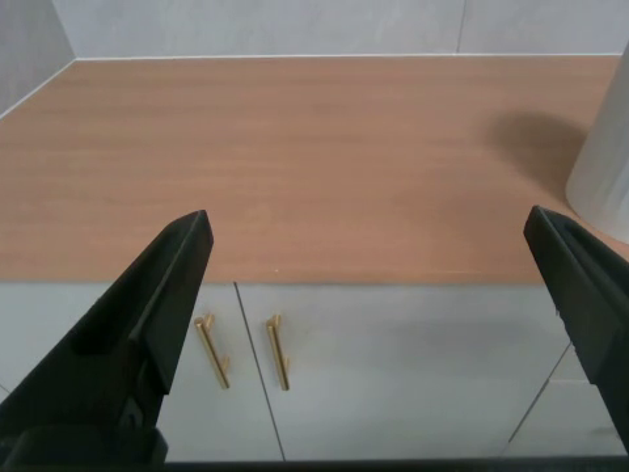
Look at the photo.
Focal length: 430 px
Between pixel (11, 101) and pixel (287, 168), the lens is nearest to pixel (287, 168).
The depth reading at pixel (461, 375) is 54.5 centimeters.
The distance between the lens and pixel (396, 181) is 50.4 centimeters.
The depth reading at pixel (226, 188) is 50.9 centimeters.
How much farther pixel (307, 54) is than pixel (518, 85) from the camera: 14.8 centimeters.
